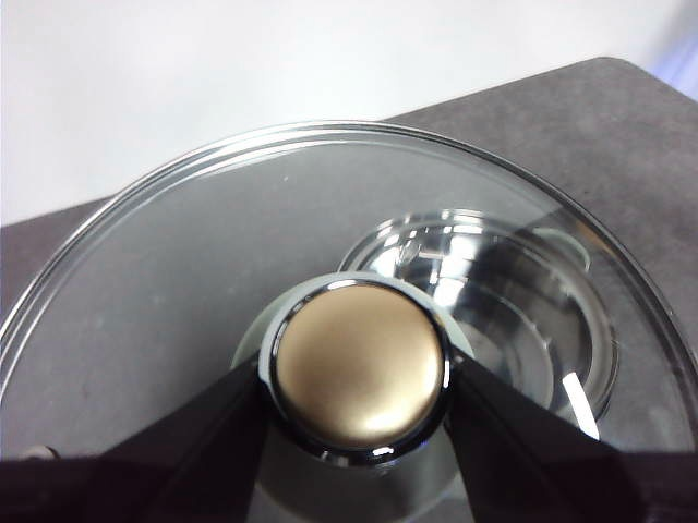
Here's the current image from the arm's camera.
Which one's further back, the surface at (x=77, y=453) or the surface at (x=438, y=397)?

surface at (x=77, y=453)

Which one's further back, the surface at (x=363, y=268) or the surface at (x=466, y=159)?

surface at (x=363, y=268)

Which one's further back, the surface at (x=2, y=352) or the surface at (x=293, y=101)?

surface at (x=293, y=101)

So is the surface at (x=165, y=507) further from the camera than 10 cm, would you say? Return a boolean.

False

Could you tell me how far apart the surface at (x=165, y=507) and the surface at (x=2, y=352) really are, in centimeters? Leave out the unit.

14.0

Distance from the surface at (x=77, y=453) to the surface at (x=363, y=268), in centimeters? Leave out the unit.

19.4

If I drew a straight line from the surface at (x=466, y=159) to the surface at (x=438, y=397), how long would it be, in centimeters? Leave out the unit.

16.9

